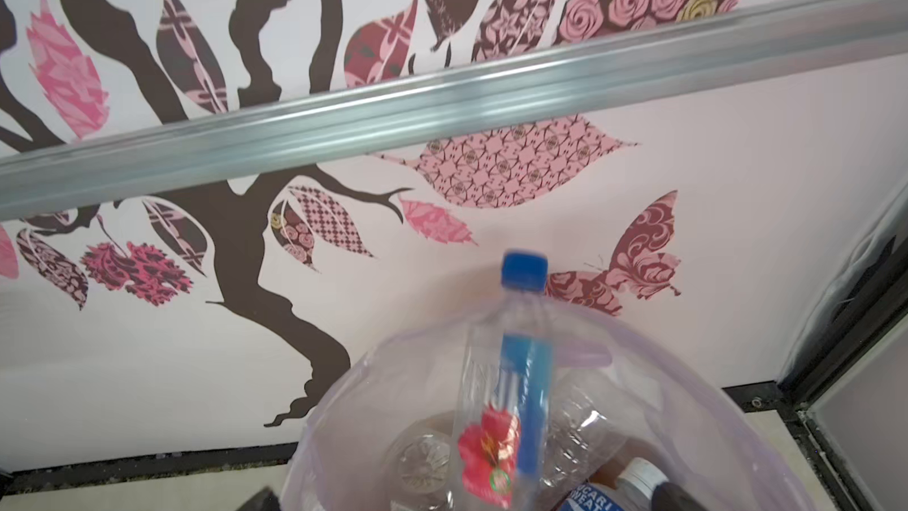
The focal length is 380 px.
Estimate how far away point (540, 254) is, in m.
0.38
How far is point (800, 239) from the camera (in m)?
0.38
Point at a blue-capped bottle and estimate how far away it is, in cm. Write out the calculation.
Position in the image: (500, 422)
Endpoints: (461, 390), (548, 400)
Size in pixels = sqrt((548 - 461)^2 + (400 - 390)^2) = 88 px
Actual size ≈ 5.7 cm
Distance from the camera = focal length * actual size / size in pixels = 380 * 5.7 / 88 = 24.6 cm
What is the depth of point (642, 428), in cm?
27.7
